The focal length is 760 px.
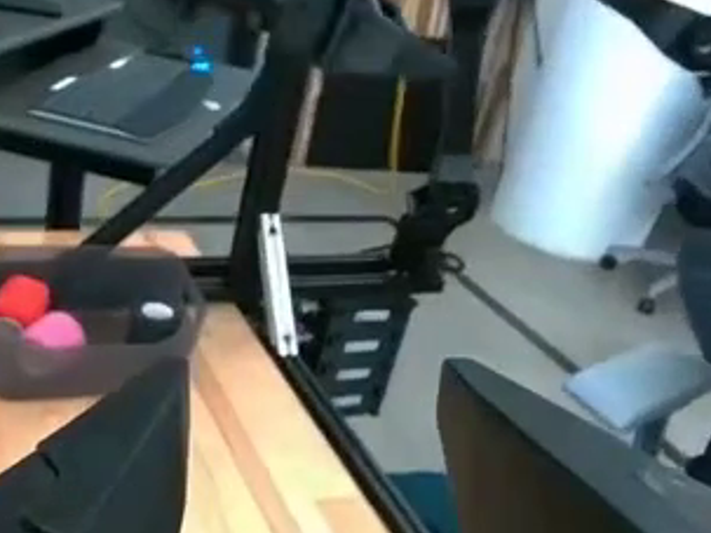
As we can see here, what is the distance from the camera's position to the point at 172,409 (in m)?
0.085

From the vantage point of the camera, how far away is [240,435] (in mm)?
671

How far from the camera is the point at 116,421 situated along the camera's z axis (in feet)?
0.260

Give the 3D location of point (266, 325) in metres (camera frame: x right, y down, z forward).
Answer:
(-0.101, 0.065, 0.835)

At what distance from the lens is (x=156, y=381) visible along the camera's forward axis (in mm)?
93

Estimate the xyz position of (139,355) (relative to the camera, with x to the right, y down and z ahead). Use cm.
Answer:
(-19.3, 8.0, 65.7)

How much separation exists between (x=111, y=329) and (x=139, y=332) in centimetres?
3.3

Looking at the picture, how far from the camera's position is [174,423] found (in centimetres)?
8.7

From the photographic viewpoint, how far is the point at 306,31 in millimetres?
560

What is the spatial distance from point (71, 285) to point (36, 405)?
15.7 centimetres

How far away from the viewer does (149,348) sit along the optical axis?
2.162 ft

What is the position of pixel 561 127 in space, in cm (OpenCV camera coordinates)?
(72.7, -50.1, 287.7)

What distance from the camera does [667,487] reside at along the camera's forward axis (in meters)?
0.074

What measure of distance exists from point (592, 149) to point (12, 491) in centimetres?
295.2

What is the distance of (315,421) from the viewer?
2.363 feet
